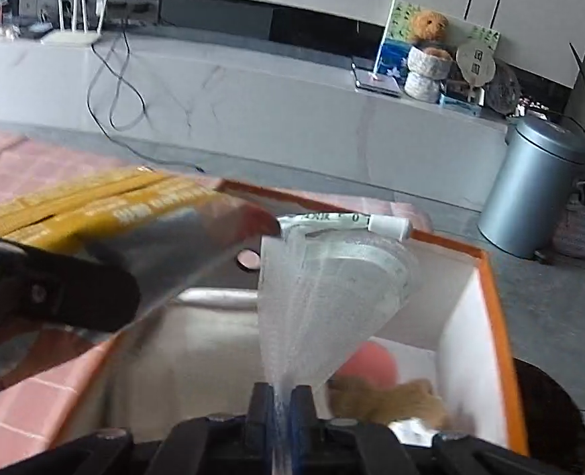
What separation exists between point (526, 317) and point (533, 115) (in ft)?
2.329

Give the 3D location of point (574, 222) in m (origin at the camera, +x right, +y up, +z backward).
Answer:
(0.946, 0.067, -1.502)

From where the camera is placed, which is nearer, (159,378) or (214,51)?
(159,378)

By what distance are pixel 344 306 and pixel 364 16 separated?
1.646 metres

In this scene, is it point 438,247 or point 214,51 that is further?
point 214,51

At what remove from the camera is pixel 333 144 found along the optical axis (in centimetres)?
159.1

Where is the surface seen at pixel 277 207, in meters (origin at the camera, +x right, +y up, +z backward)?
(-0.011, 0.022, -0.373)

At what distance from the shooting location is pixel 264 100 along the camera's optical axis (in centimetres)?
153.3

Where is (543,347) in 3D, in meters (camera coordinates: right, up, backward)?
(0.643, -0.269, -1.153)

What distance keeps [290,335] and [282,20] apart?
5.503 feet

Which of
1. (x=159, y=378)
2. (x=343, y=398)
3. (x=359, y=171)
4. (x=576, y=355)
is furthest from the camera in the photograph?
(x=359, y=171)

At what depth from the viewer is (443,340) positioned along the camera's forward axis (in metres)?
0.404

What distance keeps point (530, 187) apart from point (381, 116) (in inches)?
19.93

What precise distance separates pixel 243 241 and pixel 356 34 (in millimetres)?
1631

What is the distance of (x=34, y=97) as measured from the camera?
156.1 cm

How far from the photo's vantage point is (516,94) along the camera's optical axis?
5.306ft

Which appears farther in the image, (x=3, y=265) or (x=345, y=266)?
(x=345, y=266)

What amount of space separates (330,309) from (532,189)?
1.415m

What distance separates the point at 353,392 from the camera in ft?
0.957

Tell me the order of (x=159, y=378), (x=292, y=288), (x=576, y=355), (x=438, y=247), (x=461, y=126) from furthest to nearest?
(x=461, y=126)
(x=576, y=355)
(x=438, y=247)
(x=159, y=378)
(x=292, y=288)

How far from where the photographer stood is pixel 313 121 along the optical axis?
1.554m

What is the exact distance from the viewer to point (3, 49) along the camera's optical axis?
1.468 m

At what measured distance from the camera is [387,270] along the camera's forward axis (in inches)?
6.62
